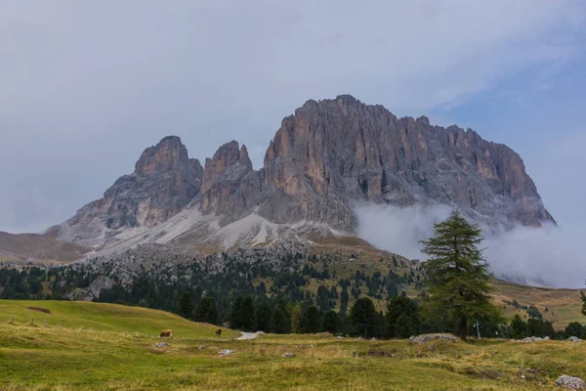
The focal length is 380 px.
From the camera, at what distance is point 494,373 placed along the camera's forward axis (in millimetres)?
21125

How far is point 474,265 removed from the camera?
41719mm

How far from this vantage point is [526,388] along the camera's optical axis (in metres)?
17.7

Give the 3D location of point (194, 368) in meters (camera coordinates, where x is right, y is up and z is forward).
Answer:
(-5.42, -9.52, 20.89)

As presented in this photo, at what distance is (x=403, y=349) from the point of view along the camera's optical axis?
34250 mm

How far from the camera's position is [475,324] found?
4059 cm

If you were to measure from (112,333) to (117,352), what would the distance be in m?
14.1

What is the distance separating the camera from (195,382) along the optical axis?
16.9 m

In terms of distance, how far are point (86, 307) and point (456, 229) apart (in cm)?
5733

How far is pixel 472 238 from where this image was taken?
43.5 meters

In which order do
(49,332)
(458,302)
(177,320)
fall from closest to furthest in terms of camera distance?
(49,332) < (458,302) < (177,320)

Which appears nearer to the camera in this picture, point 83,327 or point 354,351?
point 354,351

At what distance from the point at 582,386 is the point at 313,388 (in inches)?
521

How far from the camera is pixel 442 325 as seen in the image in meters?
45.7

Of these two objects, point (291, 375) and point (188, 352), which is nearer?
point (291, 375)

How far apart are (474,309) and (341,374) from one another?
83.8ft

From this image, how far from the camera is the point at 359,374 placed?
18781 mm

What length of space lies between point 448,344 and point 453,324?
43.3ft

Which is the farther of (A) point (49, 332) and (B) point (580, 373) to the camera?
(A) point (49, 332)

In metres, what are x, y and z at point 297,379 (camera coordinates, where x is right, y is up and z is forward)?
(0.20, -8.50, 17.47)

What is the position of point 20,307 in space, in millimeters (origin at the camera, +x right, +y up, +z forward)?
(-36271, -14859, 50250)

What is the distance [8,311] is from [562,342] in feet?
188

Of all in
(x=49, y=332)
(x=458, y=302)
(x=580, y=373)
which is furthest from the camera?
(x=458, y=302)
